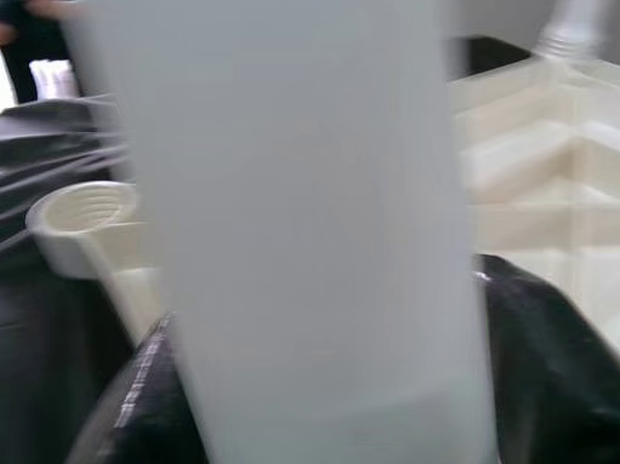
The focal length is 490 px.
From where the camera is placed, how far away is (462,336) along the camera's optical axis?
0.192 ft

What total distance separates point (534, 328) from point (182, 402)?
0.046 m

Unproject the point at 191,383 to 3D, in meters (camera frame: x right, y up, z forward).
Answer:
(-0.015, -0.019, 0.062)

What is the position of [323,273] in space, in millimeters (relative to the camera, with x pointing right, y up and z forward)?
(1, -5, 54)

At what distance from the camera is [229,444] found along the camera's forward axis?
60 millimetres

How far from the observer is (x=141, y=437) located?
55 mm

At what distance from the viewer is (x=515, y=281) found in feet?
0.233

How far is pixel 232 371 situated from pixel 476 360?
3.0cm

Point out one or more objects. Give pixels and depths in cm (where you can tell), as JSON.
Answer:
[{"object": "leg", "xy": [312, 241], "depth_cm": 5.4}, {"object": "person", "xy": [21, 18]}]

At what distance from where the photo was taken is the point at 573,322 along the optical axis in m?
0.064

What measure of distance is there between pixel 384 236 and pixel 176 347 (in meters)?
0.031

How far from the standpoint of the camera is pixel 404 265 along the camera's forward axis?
0.180 feet

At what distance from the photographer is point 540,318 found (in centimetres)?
6.4

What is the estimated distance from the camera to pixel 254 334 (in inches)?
2.20
